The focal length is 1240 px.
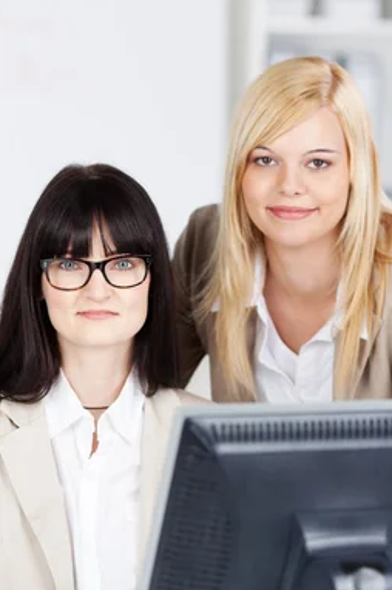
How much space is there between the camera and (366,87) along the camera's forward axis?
9.93 ft

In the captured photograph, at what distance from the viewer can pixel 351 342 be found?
176 centimetres

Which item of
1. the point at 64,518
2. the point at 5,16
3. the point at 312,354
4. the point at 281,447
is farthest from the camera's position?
the point at 5,16

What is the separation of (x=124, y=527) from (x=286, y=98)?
0.62 meters

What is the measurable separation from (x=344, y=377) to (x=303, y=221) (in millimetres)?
244

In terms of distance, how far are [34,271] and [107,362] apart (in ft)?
0.52

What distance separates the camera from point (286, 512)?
100 centimetres

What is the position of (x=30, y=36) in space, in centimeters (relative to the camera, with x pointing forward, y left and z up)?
(291, 39, 61)

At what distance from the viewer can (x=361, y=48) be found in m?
3.20

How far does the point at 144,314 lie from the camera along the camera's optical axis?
160 cm

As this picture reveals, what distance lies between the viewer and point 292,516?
3.29 ft

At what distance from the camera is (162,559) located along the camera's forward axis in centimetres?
99

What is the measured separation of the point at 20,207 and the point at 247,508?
2.04m

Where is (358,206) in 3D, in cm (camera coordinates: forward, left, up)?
(173, -23, 12)

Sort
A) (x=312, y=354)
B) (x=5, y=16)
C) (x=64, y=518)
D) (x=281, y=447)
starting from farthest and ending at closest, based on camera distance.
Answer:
(x=5, y=16), (x=312, y=354), (x=64, y=518), (x=281, y=447)

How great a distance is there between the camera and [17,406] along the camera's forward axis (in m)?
1.58

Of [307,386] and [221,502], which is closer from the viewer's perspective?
[221,502]

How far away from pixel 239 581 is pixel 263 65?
2.09 metres

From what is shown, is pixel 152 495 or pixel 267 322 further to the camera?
pixel 267 322

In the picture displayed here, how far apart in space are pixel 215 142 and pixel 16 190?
0.50m

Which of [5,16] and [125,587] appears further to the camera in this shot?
[5,16]

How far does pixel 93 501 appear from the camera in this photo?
1.56 metres

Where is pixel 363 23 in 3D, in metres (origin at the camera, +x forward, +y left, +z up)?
(3.00, -0.40, 0.65)
